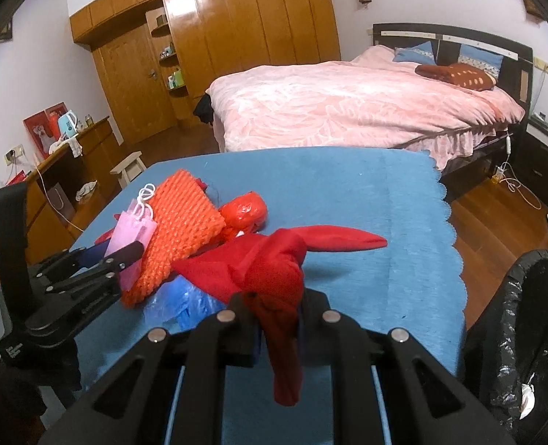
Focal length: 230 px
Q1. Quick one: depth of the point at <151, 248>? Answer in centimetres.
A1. Looking through the camera, the point at <151, 248> is about 19.4 centimetres away.

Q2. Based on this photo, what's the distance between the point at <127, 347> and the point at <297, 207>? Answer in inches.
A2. The actual distance between the point at <127, 347> and the point at <297, 207> is close to 9.5 inches.

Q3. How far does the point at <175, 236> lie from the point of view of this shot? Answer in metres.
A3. The distance from the camera to the point at <175, 236> is 0.196 metres.

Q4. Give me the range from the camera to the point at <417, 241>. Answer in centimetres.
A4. The point at <417, 241> sits 19.0 centimetres from the camera.

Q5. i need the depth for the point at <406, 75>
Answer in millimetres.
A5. From the lens, the point at <406, 75> is about 922 millimetres away.

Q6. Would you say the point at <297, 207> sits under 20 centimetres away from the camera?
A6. No.

